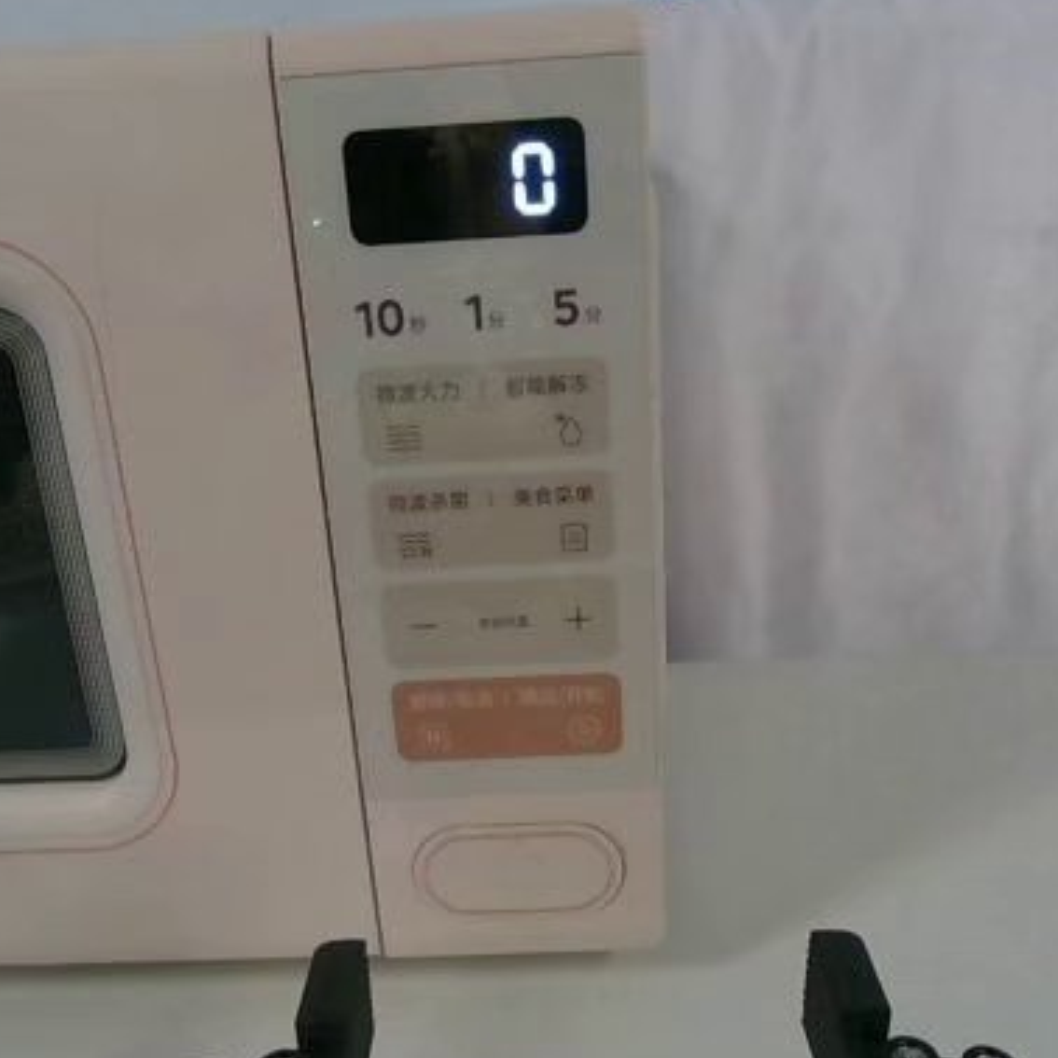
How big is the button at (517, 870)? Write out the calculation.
Real size ~ 5.7 cm
Endpoints: (415, 870), (622, 870)
Size in the image = 622 - 415 = 207 px
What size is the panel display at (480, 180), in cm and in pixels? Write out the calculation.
Real size ~ 5.2 cm
Endpoints: (348, 189), (586, 173)
Size in the image = sqrt((586 - 348)**2 + (189 - 173)**2) = 239 px
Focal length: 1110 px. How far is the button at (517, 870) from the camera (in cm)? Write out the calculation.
Distance = focal length * real size / size in the image = 1110 * 5.7 / 207 = 30.6 cm
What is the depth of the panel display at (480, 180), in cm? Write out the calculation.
Distance = focal length * real size / size in the image = 1110 * 5.2 / 239 = 24.2 cm
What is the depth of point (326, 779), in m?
0.29
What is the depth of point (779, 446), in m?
0.58
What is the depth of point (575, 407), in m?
0.26
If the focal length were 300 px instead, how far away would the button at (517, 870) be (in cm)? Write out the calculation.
Distance = focal length * real size / size in the image = 300 * 5.7 / 207 = 8.3 cm
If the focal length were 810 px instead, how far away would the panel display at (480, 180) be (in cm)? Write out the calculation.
Distance = focal length * real size / size in the image = 810 * 5.2 / 239 = 17.6 cm
